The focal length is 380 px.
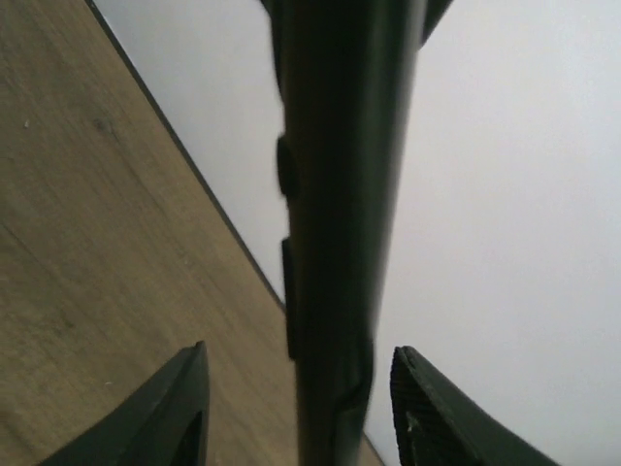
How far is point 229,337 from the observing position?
1.325 feet

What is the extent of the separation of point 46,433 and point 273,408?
24.2cm

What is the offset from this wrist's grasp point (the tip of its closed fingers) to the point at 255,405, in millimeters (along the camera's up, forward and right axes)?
(-148, 303, -58)

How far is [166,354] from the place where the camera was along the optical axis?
0.324 meters

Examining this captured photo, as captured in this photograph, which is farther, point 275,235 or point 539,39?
point 275,235

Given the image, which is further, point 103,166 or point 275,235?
point 275,235

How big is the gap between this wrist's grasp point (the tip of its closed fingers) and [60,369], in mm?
229

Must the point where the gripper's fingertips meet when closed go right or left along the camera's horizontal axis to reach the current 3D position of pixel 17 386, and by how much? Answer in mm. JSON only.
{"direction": "left", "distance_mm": 174}

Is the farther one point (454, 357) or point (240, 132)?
point (454, 357)

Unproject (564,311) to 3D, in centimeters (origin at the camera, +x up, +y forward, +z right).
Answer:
(-10.0, 47.7, 32.5)

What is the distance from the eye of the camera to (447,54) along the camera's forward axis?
388mm

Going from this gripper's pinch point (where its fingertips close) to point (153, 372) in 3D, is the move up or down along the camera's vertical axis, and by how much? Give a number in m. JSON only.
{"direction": "down", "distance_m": 0.078}

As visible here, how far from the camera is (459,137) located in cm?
41.9

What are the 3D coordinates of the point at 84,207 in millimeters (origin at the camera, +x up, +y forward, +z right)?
(21, 307, -183)

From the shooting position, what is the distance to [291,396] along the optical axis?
462 mm

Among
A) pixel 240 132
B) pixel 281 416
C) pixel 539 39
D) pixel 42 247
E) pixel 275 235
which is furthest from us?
pixel 275 235

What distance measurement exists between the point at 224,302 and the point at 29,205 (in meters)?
0.209

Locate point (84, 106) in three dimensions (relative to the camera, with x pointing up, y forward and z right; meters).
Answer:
(0.117, 0.348, -0.208)

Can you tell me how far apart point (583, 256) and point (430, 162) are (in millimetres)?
215

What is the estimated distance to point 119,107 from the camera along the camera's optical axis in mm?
389

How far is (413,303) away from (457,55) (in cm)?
30.9

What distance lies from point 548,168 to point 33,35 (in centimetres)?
52.1

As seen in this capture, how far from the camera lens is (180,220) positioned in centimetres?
40.6

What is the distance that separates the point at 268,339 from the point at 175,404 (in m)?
0.398

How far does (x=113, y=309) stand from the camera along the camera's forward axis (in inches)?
11.64

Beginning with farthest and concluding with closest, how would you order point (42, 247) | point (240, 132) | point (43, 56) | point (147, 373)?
1. point (240, 132)
2. point (43, 56)
3. point (147, 373)
4. point (42, 247)

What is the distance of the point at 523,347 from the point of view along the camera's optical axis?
511 mm
